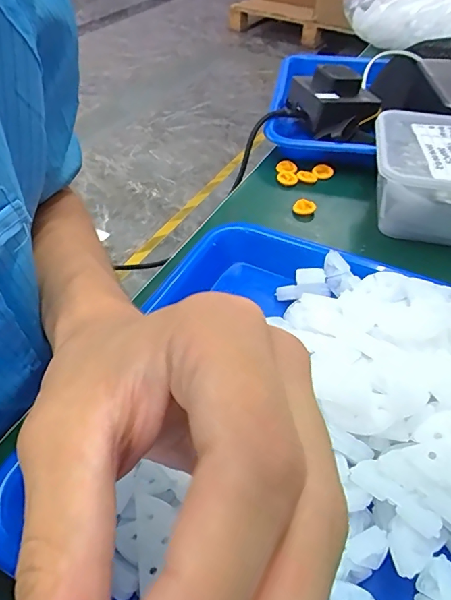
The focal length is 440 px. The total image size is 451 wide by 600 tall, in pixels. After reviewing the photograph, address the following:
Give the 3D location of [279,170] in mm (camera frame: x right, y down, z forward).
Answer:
(53, -128, 435)

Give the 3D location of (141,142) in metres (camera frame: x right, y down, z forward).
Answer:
(-0.342, -0.641, 1.796)

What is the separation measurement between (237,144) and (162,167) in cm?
34.7

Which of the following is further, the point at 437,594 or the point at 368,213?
the point at 368,213

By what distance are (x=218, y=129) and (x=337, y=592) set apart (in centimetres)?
194.6

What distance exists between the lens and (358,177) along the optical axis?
424 millimetres

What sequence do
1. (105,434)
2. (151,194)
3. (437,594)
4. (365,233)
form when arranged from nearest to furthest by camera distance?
(105,434), (437,594), (365,233), (151,194)

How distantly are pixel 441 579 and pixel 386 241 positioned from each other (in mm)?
257

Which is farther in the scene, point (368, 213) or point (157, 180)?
point (157, 180)

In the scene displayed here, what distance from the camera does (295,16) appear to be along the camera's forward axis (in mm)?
2494

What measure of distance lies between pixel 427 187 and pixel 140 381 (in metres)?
0.285

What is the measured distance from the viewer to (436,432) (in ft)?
0.641

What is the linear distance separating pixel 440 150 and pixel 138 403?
0.346 metres

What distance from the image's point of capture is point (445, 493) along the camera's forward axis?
183mm

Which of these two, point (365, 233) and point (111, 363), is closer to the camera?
point (111, 363)

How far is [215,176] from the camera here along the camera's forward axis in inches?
65.61

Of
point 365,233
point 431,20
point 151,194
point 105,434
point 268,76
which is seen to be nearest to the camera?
point 105,434

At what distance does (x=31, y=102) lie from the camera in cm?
21.1

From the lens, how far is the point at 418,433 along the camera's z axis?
19.8 centimetres

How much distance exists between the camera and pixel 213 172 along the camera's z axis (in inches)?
66.01

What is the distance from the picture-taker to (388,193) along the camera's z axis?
34.5cm

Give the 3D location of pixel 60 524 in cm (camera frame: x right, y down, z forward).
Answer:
(-3.4, 4.6, 9.0)

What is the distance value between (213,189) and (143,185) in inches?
10.10
